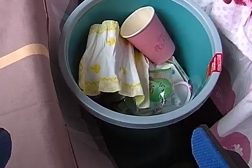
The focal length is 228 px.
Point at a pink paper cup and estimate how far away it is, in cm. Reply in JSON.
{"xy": [148, 38], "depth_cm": 36.3}
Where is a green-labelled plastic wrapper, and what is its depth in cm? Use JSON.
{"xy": [160, 92], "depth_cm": 34.8}
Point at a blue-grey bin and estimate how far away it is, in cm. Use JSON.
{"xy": [215, 43], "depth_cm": 29.8}
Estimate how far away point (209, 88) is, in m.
0.266
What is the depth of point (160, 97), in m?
0.347
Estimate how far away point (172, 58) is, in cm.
39.9
